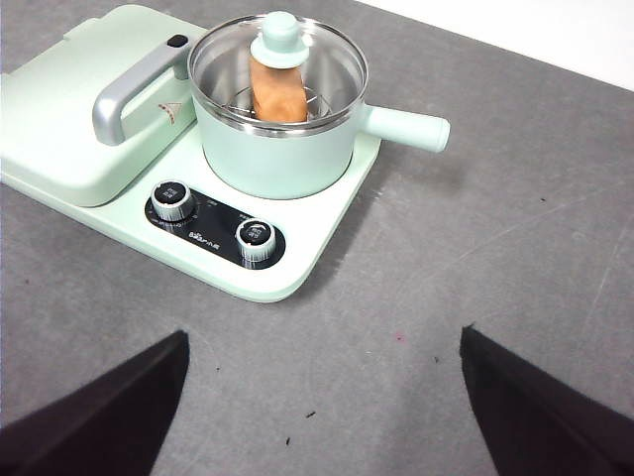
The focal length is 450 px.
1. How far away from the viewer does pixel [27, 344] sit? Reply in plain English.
38.3 cm.
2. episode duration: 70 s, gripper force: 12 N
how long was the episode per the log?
The episode lasted 70 s.
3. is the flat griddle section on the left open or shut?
Shut
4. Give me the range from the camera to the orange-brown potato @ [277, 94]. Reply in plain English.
About 39.4 cm from the camera.
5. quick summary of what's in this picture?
A pale green two-part electric cooker with a pot, a closed griddle section and two control knobs sits on a dark grey surface, with dark gripper fingers at the bottom edge.
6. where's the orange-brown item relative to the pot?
The orange-brown item is inside the pot.
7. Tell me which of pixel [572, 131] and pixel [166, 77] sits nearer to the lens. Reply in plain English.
Pixel [166, 77] is nearer.
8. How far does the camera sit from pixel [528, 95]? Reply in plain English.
Estimated at 64.4 cm.
